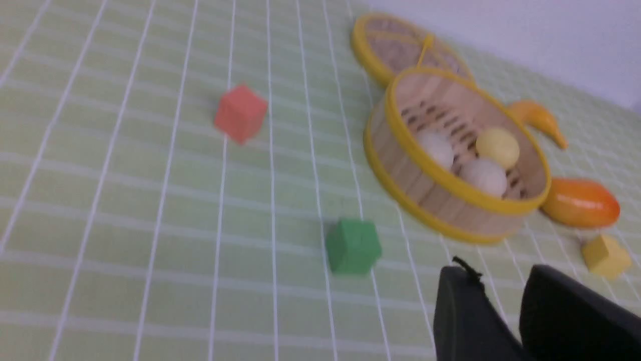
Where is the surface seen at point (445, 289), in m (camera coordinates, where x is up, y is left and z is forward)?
(-0.025, -0.030, 0.110)

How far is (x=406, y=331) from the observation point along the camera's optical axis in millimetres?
403

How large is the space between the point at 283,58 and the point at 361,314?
37.2 cm

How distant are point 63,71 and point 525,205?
48.1 cm

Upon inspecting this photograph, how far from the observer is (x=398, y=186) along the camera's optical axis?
0.495 metres

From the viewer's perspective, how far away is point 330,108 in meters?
0.588

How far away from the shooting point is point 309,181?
47.9cm

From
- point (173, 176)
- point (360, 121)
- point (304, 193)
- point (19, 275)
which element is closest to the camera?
point (19, 275)

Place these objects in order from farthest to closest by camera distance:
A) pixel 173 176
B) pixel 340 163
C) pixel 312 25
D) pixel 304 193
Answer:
pixel 312 25 → pixel 340 163 → pixel 304 193 → pixel 173 176

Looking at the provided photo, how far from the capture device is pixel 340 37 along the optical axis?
2.409 ft

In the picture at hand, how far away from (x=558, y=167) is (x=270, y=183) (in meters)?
0.552

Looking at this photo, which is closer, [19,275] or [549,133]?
[19,275]

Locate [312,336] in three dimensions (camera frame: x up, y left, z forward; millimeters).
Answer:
(-119, 9, 361)

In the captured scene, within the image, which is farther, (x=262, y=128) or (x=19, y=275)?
(x=262, y=128)

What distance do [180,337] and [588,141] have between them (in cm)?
88.5

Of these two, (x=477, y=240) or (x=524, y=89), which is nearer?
(x=477, y=240)

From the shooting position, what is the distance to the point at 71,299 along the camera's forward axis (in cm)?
30.7

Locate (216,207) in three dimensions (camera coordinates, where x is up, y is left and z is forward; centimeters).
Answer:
(-1.9, 9.7, 40.7)

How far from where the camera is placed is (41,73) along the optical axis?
421mm

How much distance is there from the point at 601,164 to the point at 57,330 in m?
0.909

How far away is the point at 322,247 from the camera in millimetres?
427

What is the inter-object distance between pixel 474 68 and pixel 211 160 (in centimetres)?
61.9

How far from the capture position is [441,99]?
0.623m
